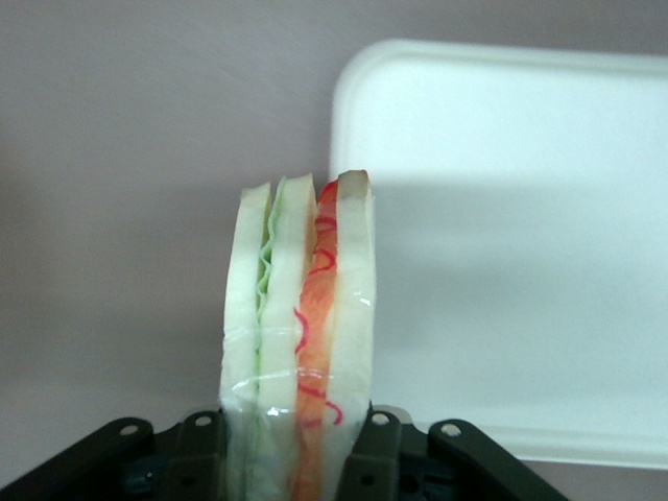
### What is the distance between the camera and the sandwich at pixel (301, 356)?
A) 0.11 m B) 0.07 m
A) 0.11 m

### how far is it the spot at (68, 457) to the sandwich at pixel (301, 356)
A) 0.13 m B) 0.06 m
B) 0.06 m

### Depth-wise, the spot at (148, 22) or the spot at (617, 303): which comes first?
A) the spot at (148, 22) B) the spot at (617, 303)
A) the spot at (148, 22)

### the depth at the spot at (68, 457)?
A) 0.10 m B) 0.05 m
A) 0.10 m

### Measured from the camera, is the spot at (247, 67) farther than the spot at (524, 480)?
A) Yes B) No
A) Yes

